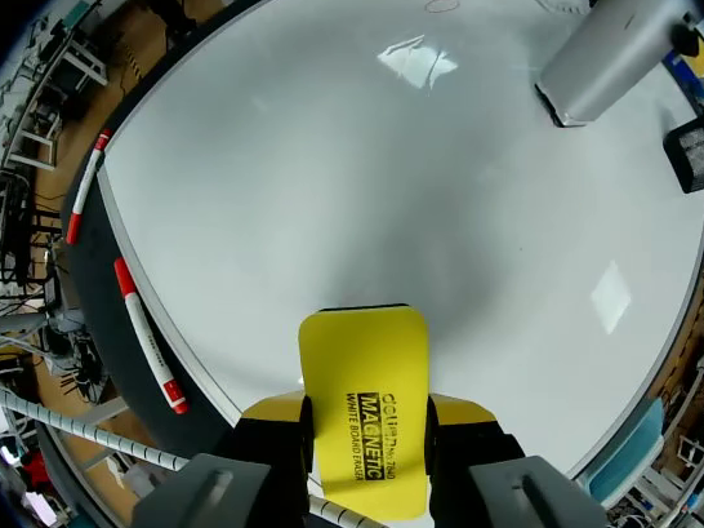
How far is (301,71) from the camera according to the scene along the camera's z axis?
0.173 m

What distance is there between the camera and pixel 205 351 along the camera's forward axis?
168 millimetres

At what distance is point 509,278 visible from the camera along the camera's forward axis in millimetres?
150

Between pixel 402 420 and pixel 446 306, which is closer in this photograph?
pixel 402 420

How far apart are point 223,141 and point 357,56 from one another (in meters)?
0.123

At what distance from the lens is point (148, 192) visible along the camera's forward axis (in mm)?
182

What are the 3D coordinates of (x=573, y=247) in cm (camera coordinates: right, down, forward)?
(15.6, -1.4, 14.6)

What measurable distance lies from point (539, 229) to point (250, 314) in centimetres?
19.9

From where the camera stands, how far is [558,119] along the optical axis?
0.150 meters

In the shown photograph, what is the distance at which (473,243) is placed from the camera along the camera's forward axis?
154mm

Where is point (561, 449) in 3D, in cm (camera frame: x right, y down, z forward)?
(17.4, 15.5, 13.5)

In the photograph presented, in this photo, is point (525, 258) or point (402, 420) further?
point (525, 258)

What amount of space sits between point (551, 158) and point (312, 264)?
18.8cm

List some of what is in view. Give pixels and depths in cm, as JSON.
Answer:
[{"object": "yellow block eraser", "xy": [362, 376], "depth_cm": 9.0}]

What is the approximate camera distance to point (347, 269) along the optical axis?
0.161m

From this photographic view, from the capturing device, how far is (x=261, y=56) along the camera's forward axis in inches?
7.06

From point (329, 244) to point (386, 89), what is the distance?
0.119m
